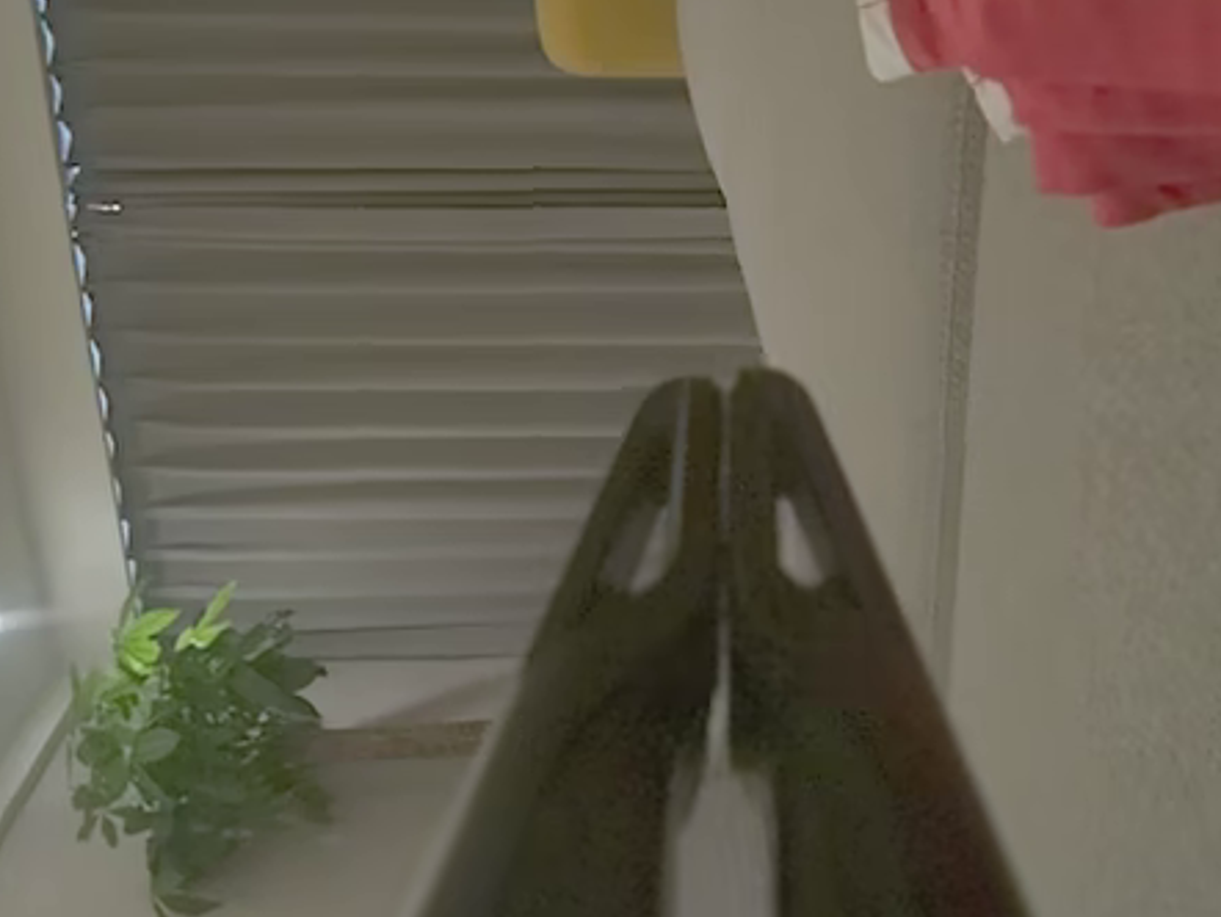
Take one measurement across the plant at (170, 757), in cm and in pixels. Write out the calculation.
True size ~ 57.3 cm
Edges: (76, 762), (307, 752)
Size in the image = sqrt((307 - 76)**2 + (762 - 752)**2) = 231 px
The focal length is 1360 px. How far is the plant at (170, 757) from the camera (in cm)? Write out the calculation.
Depth = focal length * true size / size in the image = 1360 * 57.3 / 231 = 337.4 cm
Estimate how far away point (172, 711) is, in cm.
344.7
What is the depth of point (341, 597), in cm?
434.2
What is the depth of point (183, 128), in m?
3.852
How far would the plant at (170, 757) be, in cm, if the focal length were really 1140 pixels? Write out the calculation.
Depth = focal length * true size / size in the image = 1140 * 57.3 / 231 = 282.8 cm
